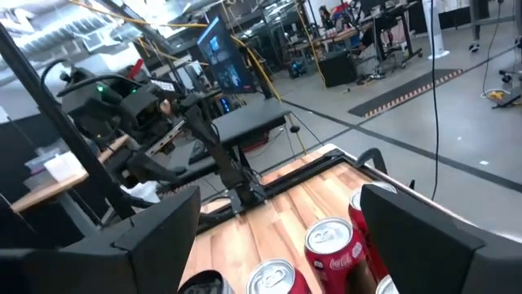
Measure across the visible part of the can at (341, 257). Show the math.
Real size ~ 6.0 cm
Endpoints: (311, 266), (366, 251)
Apparent size = sqrt((366 - 311)**2 + (266 - 251)**2) = 57 px
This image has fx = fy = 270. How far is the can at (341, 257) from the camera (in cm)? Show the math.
Depth = focal length * real size / apparent size = 270 * 6.0 / 57 = 28.4 cm
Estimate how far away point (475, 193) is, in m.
1.670
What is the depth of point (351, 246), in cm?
26.8
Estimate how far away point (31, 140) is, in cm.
309.8
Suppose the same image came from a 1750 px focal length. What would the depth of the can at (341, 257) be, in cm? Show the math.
Depth = focal length * real size / apparent size = 1750 * 6.0 / 57 = 184.2 cm
